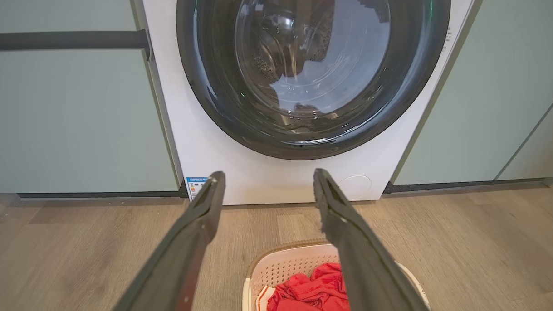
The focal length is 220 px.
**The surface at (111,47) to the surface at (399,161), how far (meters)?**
0.742 m

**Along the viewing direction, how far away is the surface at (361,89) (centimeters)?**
47.4 cm

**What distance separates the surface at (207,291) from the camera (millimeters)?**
512 mm

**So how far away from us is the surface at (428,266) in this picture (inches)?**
23.3 in

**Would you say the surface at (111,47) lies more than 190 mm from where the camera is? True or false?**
true

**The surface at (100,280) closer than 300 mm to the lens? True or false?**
false

